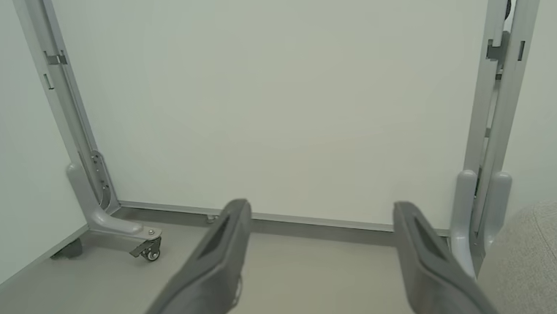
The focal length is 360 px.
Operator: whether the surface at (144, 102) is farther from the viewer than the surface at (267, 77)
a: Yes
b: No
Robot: a
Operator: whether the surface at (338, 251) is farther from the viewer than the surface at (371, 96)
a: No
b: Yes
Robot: b
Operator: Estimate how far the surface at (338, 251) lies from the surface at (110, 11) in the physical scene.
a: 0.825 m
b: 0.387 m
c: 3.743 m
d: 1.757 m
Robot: a
